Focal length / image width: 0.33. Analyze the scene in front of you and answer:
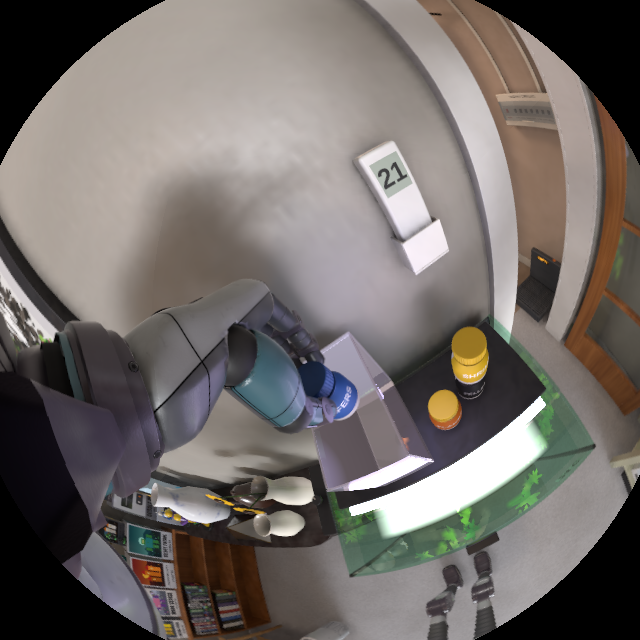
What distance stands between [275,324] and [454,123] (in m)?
0.32

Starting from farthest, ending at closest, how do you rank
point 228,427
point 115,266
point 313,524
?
point 313,524 → point 228,427 → point 115,266

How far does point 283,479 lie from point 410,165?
2.493 feet

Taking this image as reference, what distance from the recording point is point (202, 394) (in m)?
0.07

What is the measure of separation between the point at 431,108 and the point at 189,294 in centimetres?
37.7

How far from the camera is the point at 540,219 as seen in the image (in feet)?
2.85

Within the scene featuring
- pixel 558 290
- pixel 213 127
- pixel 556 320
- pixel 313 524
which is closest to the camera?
pixel 213 127

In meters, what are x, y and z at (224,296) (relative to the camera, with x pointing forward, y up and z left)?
(0.102, 0.012, 0.049)

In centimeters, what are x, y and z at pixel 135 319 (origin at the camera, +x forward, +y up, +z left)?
(22.5, 0.1, 26.2)

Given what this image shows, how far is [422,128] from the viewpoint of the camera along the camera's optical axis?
15.7 centimetres

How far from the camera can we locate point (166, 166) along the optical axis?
0.449 ft

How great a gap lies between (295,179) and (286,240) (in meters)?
0.07

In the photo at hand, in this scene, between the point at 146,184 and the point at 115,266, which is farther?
the point at 115,266

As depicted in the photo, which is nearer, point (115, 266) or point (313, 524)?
point (115, 266)

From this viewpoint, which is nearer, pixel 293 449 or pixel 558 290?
pixel 293 449

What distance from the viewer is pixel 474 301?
34.4 centimetres

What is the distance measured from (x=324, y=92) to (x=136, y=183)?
0.22 metres

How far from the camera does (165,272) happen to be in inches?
8.03

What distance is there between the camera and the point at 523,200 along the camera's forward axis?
36.54 inches

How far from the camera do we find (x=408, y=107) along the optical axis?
0.14m

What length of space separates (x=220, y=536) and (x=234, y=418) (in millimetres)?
929

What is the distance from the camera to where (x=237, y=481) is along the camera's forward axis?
2.550 ft

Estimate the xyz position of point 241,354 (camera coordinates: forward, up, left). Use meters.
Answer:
(0.089, -0.015, 0.035)
